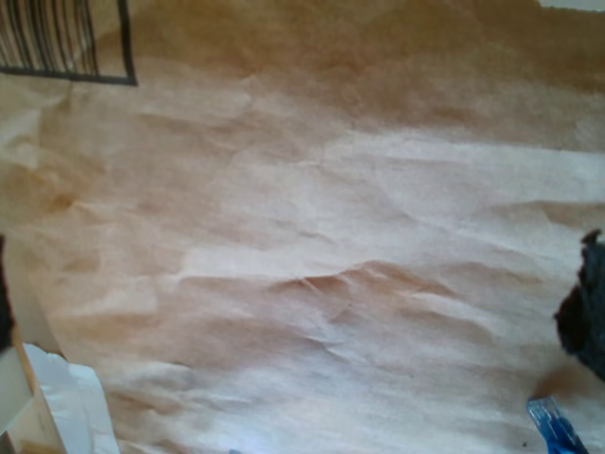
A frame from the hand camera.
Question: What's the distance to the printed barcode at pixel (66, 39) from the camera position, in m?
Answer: Approx. 0.189 m.

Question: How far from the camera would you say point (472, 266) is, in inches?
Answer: Approx. 8.7 in.

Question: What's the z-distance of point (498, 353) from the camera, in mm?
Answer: Approx. 244 mm.

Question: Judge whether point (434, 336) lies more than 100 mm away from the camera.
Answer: Yep.

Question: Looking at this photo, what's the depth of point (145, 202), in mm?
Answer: Approx. 233 mm.

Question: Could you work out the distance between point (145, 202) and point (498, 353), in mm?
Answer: Approx. 159 mm.

